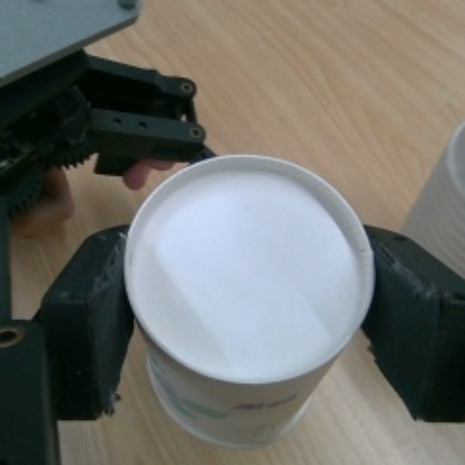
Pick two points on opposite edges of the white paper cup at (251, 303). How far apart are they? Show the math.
Real span: about 4.9 cm
Edges: (132, 225), (336, 358)
Apparent span = sqrt((336 - 132)^2 + (358 - 225)^2) = 244 px
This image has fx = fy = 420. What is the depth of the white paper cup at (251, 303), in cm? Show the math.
Distance = focal length * real span / apparent span = 420 * 4.9 / 244 = 8.4 cm
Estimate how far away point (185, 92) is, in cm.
18.8
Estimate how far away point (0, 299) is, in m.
0.137
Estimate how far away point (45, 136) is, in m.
0.153
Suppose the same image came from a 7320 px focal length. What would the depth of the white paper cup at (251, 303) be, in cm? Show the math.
Distance = focal length * real span / apparent span = 7320 * 4.9 / 244 = 147.0 cm
